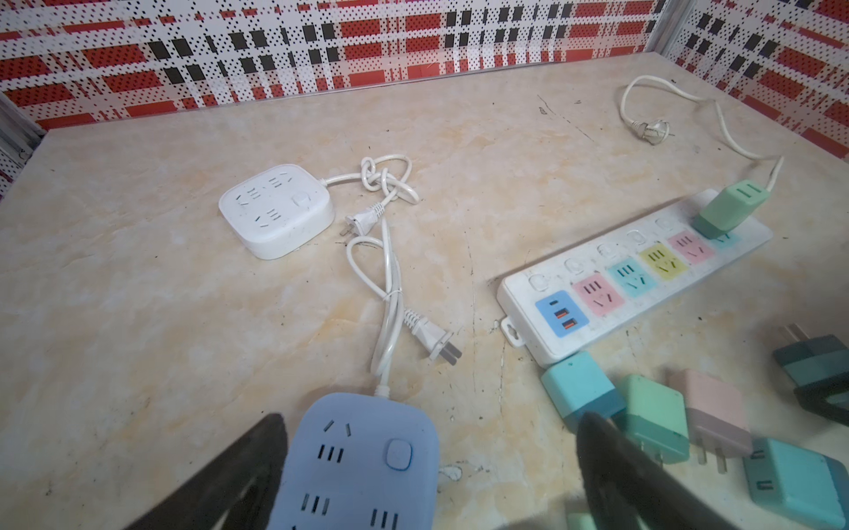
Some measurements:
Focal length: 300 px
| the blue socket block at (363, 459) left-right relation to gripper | left |
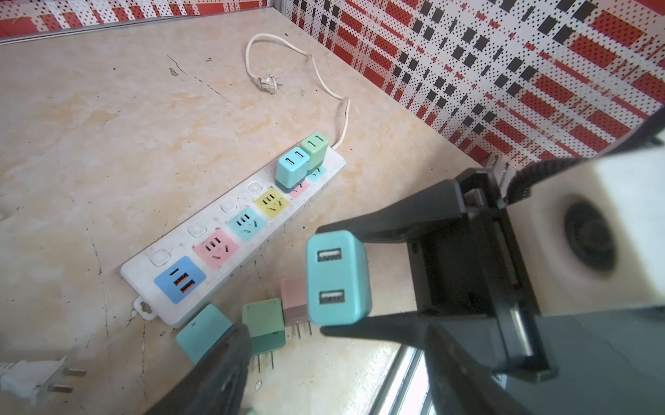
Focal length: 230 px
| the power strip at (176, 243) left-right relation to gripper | left |
